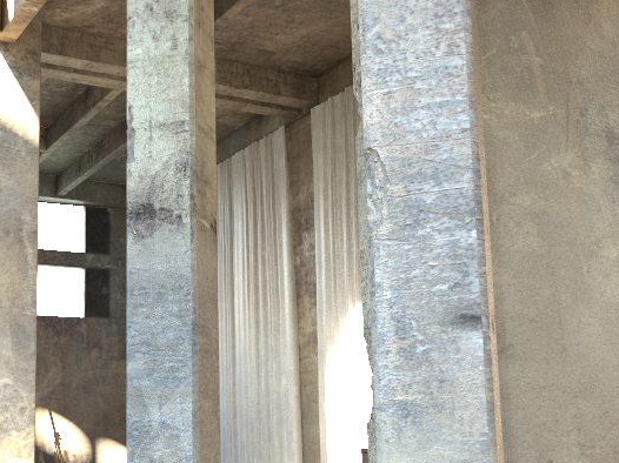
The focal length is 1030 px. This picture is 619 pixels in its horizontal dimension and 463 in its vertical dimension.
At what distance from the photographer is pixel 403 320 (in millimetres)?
2861

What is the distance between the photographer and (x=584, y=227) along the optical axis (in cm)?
419

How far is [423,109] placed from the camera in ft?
9.77

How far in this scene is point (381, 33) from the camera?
3.06 metres

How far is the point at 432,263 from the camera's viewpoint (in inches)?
113

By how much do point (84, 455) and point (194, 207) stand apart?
2374 cm

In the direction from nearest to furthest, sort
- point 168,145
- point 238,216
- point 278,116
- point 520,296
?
1. point 520,296
2. point 168,145
3. point 278,116
4. point 238,216

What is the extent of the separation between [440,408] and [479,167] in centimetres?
68

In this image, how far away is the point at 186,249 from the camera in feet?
14.7

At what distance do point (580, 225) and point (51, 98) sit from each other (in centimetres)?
1930

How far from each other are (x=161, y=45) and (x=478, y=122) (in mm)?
2134

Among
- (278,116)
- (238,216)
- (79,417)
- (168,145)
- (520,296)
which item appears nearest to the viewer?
(520,296)

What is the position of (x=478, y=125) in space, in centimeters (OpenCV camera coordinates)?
(48, -30, 299)

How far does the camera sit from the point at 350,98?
2004 cm

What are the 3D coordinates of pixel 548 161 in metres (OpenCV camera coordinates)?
(0.96, -0.28, 4.16)

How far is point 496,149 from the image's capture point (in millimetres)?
4022

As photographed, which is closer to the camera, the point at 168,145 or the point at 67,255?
the point at 168,145

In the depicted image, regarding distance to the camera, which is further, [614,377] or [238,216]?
[238,216]

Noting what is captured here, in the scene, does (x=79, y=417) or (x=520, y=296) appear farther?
(x=79, y=417)

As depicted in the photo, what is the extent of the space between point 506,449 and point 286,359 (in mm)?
17599

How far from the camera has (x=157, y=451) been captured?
4307 millimetres

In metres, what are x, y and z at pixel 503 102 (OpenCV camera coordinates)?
(0.76, -0.50, 4.10)

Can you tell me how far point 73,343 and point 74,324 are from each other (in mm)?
507
